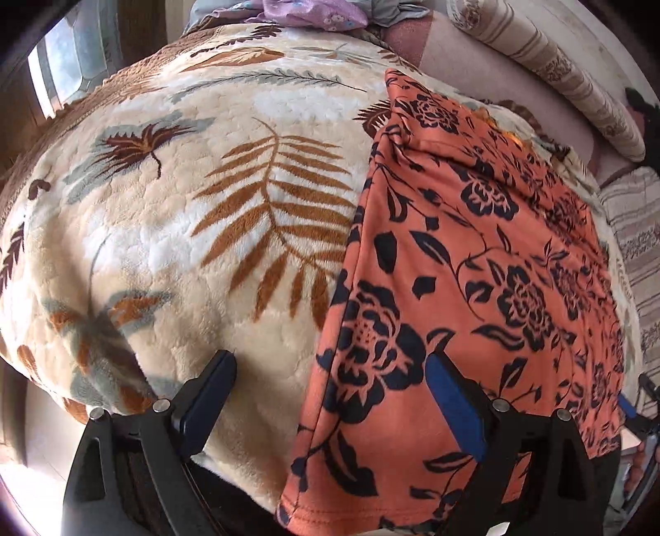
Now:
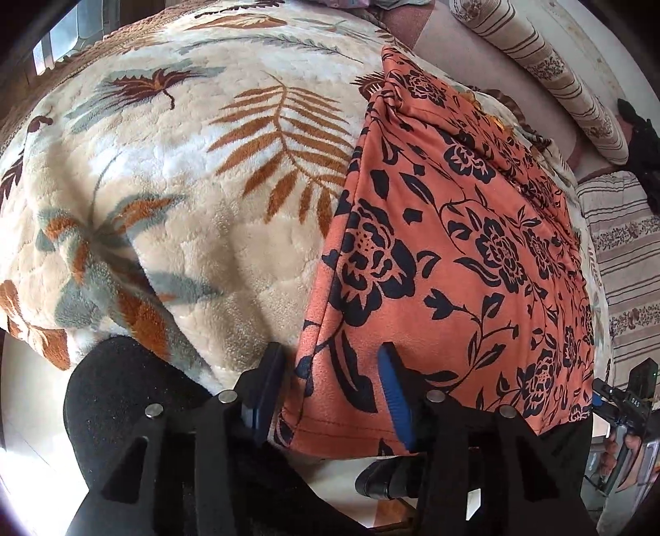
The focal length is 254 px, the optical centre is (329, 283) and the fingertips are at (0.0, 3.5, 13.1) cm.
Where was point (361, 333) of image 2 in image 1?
[360, 429]
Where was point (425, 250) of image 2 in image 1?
[436, 328]
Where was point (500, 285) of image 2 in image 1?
[523, 347]
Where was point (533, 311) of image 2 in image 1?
[560, 363]
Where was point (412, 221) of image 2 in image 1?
[423, 294]
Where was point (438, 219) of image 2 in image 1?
[455, 282]
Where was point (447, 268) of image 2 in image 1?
[462, 342]
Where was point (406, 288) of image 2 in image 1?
[413, 376]
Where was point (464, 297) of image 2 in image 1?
[481, 371]
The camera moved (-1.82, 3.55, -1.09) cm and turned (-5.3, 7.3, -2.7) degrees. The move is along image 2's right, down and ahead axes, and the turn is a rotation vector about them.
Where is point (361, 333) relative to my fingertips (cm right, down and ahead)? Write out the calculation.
In image 1: (360, 429)
Lens distortion: too large to triangulate
Estimated depth ~ 12.5 cm
Right of the camera = (x - centre x) * depth / focal length = (361 - 329) * 12.5 / 254 = 1.6 cm
Down from the camera = (y - centre y) * depth / focal length = (333 - 283) * 12.5 / 254 = 2.5 cm
Offset = (right, down, depth) - fingertips = (1.6, 2.5, 12.5) - (0.0, 3.5, 13.1) = (1.6, -1.0, -0.6) cm
If I closed now, would that point be between the fingertips? maybe
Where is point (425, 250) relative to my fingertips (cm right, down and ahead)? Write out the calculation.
In image 1: (436, 328)
Lens distortion: too large to triangulate
Estimated depth ~ 15.0 cm
Right of the camera ~ 6.0 cm
Down from the camera ~ -2.1 cm
Offset = (right, down, depth) - fingertips = (6.0, -2.1, 15.0) - (0.0, 3.5, 13.1) = (6.0, -5.6, 1.9) cm
If I closed now, would that point be between the fingertips? no
